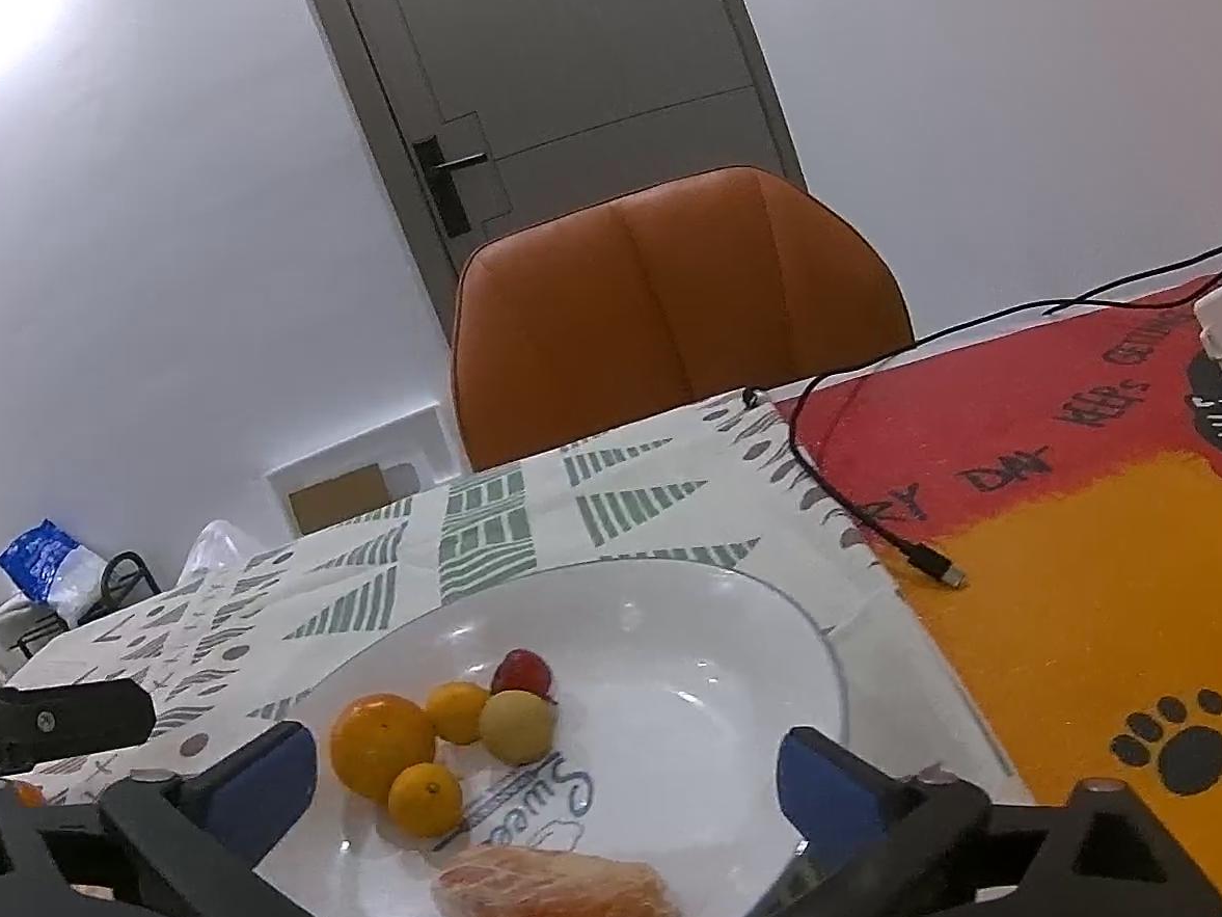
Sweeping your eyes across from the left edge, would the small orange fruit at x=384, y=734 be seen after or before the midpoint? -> Before
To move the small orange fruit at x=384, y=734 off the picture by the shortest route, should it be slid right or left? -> Left
